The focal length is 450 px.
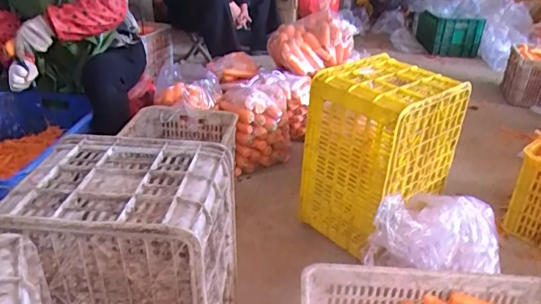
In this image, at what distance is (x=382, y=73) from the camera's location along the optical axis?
129.5 cm

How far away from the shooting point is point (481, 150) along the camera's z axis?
2018mm

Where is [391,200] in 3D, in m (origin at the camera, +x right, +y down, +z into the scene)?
(0.302, 0.123, 1.122)

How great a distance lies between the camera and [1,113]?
1.739m

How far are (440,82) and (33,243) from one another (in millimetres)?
1088

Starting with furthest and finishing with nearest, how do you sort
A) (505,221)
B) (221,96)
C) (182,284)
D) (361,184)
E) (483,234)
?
1. (221,96)
2. (505,221)
3. (361,184)
4. (483,234)
5. (182,284)

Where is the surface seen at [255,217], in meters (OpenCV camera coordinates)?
(-0.050, 0.216, 1.485)

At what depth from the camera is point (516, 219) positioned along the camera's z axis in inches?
58.08

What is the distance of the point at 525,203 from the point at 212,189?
3.732ft

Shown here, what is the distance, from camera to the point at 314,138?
4.312 ft

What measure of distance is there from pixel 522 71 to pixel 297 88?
4.751ft

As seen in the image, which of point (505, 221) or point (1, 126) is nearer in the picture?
point (505, 221)

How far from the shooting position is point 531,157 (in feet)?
4.550

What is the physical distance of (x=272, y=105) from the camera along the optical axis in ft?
5.586

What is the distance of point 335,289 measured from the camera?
93.7 centimetres

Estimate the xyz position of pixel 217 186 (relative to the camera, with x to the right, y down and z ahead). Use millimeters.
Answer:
(-95, 61, 804)

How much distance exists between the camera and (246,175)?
1.768 meters

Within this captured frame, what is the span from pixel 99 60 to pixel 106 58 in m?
0.042

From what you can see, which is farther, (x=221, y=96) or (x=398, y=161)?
(x=221, y=96)

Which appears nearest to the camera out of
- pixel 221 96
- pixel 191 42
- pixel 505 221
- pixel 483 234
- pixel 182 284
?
pixel 182 284

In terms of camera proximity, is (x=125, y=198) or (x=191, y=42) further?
(x=191, y=42)

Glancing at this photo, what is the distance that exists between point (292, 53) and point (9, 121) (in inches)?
46.05

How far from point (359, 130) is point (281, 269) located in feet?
1.480
